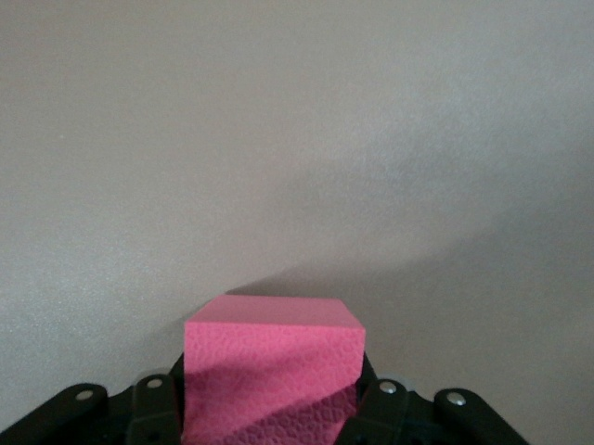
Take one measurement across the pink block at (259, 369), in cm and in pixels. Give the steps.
Real span ≈ 5.8 cm
Opposite edges: (184, 369), (360, 371)
Span in the image = √((360 - 184)² + (371 - 369)²) = 176 px
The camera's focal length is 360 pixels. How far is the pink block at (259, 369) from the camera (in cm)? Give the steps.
Depth = focal length · real span / span in the image = 360 · 5.8 / 176 = 11.9 cm
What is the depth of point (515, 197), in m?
0.185
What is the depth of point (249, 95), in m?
0.178
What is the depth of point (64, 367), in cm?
16.9
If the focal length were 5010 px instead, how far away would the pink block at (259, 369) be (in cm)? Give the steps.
Depth = focal length · real span / span in the image = 5010 · 5.8 / 176 = 165.1 cm
